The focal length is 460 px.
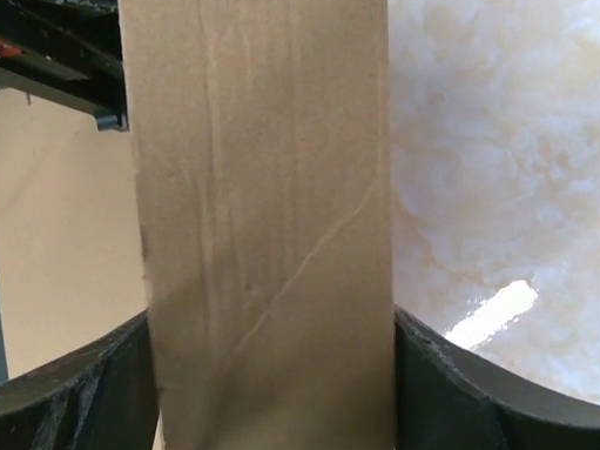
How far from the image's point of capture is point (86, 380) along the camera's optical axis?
8.1cm

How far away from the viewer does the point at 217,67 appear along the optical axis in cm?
10.6

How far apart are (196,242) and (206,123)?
0.028m

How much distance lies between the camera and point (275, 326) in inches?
4.39

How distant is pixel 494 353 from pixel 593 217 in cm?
9.5

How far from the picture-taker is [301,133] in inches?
4.27

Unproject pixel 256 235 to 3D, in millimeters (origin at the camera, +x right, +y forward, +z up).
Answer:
(-10, 110, -3)

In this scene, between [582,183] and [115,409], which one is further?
[582,183]

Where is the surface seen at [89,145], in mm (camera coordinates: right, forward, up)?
(-157, 341, 59)

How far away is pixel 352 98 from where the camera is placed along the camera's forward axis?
0.108 metres

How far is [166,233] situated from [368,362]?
0.059 meters

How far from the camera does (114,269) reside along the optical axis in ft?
1.137

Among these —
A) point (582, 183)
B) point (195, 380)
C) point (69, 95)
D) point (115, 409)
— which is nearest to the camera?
point (115, 409)

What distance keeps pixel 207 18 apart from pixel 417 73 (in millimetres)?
196

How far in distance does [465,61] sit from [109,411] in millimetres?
257

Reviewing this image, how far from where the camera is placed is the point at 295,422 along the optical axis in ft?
0.372

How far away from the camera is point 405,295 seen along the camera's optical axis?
0.291 meters

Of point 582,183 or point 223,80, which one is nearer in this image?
point 223,80

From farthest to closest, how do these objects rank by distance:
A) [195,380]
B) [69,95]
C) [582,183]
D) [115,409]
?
[582,183] > [69,95] > [195,380] > [115,409]

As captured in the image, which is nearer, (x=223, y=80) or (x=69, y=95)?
(x=223, y=80)

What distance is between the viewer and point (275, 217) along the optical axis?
10.9 centimetres

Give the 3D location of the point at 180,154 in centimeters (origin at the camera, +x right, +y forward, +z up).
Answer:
(-2.8, 10.7, 1.6)

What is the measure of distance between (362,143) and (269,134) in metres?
0.022
